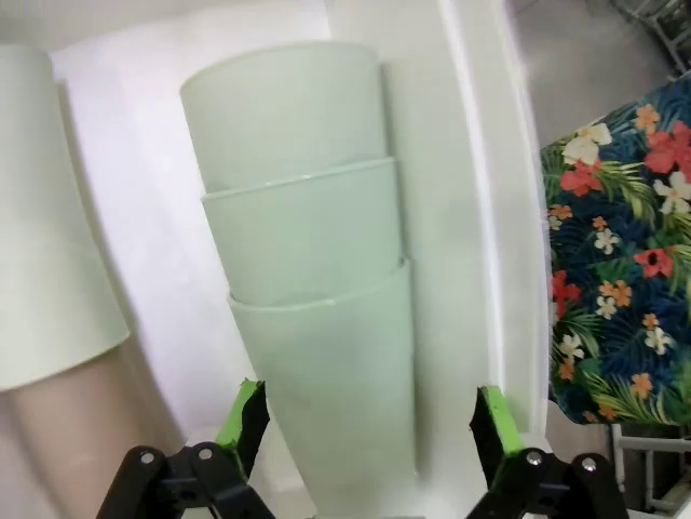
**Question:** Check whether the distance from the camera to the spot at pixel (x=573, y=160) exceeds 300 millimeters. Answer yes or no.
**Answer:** yes

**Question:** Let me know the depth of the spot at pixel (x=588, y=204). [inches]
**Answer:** 15

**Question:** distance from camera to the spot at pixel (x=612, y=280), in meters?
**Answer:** 0.37

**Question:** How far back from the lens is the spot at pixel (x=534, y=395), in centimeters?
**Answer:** 12

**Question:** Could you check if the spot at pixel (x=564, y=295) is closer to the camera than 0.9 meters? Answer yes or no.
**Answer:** yes

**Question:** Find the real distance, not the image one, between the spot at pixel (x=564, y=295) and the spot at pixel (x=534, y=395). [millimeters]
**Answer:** 376

